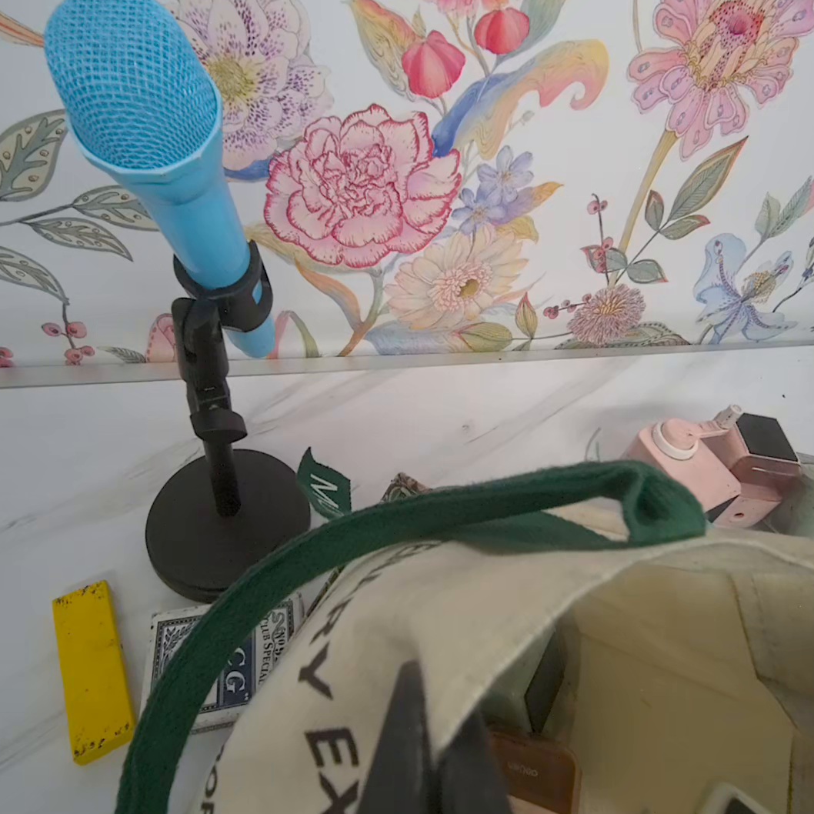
[request] To slide the black stand at <230, 505> away from the centre of the photo, which side of it should I push, right or left?
[reply] Right.
[request] If the yellow bar were pushed directly away from the centre of the photo, which way would it move in the image, left or right?
[reply] Left.
[request] If the camera turned toward the black stand at <230, 505> and badly overshot, from which edge of the view would the black stand at <230, 505> leave, left or right?
[reply] Right.
